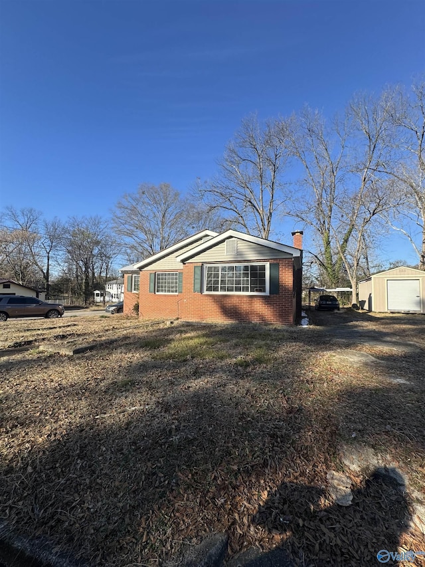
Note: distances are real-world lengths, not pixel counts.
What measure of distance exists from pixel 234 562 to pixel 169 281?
1240 cm

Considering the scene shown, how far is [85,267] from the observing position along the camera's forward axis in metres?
37.5

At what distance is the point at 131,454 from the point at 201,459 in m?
0.63

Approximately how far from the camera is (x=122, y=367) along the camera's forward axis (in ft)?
15.5

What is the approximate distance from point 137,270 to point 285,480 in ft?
46.2

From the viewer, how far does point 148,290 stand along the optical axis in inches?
556

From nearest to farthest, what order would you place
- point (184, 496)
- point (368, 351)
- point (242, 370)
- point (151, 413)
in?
point (184, 496) < point (151, 413) < point (242, 370) < point (368, 351)

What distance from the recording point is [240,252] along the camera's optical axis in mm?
10531

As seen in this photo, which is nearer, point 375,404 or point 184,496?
point 184,496

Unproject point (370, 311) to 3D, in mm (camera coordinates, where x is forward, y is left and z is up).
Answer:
(20391, -12275, -2162)

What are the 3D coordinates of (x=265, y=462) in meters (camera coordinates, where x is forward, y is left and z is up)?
(2.20, -0.45, -1.49)

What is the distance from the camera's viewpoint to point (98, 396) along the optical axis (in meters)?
3.52

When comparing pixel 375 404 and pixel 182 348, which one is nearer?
pixel 375 404

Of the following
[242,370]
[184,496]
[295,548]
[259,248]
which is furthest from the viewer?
[259,248]

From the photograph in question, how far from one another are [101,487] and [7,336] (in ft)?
27.4

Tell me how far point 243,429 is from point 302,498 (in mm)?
850

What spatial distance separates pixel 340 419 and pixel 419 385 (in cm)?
180

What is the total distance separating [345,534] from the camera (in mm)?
1620

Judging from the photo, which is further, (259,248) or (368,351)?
(259,248)

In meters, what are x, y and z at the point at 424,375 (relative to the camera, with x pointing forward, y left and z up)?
(4.17, -3.36, -1.46)

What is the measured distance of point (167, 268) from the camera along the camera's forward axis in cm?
1359

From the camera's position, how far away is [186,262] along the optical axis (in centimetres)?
1180

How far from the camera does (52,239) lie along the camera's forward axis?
35.2 meters
